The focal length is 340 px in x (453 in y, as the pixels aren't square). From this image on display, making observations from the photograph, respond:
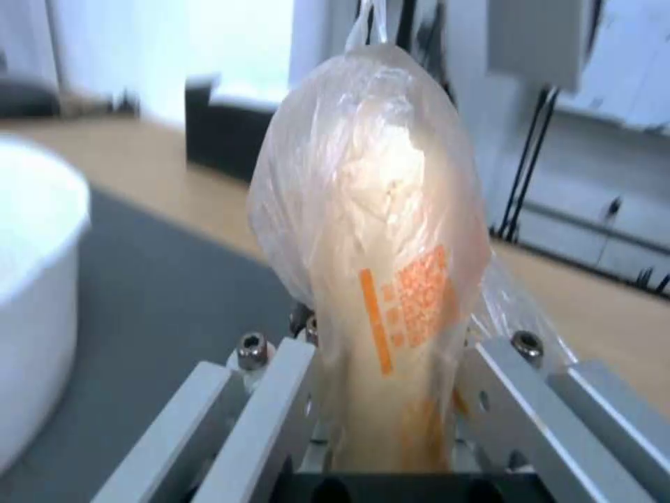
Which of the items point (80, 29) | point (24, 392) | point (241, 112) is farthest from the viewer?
point (80, 29)

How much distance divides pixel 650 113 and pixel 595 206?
0.540 metres

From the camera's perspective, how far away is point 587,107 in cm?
208.8

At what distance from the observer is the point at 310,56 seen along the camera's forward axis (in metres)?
0.651

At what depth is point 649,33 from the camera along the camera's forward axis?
193.6cm

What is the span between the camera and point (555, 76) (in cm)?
130.8

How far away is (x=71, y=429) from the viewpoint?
0.708 ft

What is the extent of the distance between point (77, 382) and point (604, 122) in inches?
106.56

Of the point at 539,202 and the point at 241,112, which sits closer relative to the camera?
the point at 241,112

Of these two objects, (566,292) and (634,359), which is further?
(566,292)

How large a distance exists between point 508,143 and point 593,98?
0.544 m

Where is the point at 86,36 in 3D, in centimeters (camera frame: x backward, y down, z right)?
(-69.9, -32.8, -51.5)

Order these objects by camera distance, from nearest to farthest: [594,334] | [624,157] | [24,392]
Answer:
[24,392], [594,334], [624,157]

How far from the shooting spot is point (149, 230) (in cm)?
39.1

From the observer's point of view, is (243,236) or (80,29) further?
(80,29)

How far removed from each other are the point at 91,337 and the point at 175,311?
0.063 m

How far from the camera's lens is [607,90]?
6.705 ft

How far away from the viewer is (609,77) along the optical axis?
2.029m

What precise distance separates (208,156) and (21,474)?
1.293 feet

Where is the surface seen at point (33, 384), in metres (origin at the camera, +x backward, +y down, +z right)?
(-0.186, 0.056, -0.167)

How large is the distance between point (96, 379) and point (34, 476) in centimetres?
5.6

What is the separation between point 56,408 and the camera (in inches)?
8.81

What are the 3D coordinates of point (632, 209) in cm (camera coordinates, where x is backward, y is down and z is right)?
(-232.4, -20.4, 204.6)
